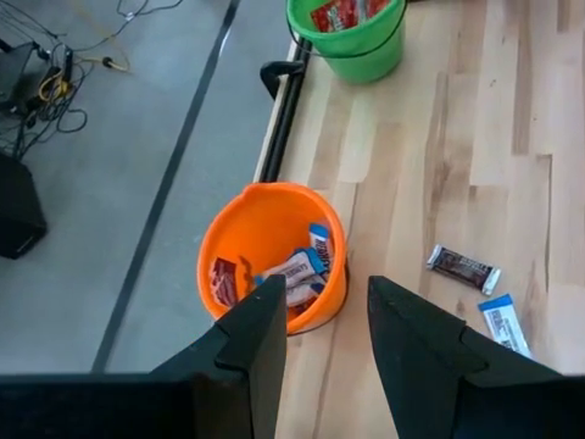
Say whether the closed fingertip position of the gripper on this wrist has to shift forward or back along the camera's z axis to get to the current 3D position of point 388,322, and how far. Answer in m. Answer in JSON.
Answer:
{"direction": "back", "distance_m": 0.021}

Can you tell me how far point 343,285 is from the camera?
1.366 ft

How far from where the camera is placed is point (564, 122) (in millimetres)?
479

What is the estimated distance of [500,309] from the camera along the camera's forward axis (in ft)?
1.38

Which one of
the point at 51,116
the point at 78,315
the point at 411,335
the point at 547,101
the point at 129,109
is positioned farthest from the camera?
the point at 51,116

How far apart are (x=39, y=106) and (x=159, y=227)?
5.126ft

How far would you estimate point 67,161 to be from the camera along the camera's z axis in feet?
7.68

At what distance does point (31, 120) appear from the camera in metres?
2.63

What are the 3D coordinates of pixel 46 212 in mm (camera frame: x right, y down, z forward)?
(-1399, -38, 2231)

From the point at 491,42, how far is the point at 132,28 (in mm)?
2658

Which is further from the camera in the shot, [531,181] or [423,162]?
[423,162]

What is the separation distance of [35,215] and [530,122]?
7.841 feet

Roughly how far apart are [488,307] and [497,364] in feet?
1.37

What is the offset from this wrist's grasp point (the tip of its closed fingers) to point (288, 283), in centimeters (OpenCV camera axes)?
(-1.5, 6.0, 38.4)

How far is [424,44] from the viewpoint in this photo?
60.3 centimetres

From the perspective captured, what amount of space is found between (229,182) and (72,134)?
4.273 feet

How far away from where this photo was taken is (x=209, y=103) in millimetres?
2043

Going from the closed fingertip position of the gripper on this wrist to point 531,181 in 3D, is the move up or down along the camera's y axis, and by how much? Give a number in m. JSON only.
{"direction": "up", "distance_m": 0.066}

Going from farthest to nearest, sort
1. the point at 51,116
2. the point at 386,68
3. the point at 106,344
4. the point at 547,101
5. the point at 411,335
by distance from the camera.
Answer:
the point at 51,116 → the point at 106,344 → the point at 386,68 → the point at 547,101 → the point at 411,335

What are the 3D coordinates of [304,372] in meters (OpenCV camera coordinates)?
(0.014, 0.190, 0.488)

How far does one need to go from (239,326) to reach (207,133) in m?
1.98

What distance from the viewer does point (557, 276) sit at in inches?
16.58

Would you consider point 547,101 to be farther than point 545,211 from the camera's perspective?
Yes

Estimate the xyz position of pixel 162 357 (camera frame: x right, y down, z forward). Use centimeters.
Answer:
(-52.3, 55.8, 157.8)

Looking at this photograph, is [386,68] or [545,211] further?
[386,68]

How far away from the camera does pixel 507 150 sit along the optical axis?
493mm

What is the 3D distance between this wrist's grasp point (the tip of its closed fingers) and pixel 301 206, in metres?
0.35
